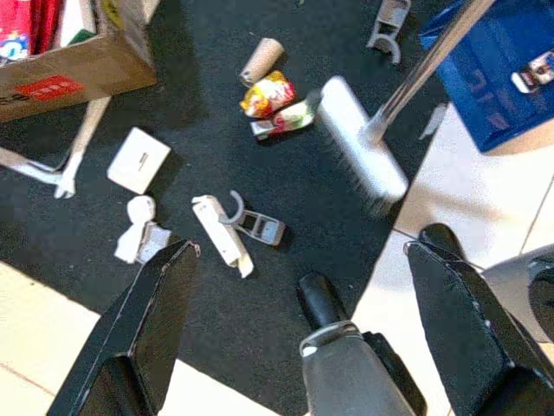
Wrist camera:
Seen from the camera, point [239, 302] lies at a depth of 66.7 centimetres.
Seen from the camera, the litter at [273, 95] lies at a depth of 62.8 centimetres.
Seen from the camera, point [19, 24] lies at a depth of 58.2 centimetres.
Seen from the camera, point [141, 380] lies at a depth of 6.9 centimetres.
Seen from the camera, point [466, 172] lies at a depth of 64.9 centimetres.
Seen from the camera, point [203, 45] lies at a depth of 68.9 centimetres.
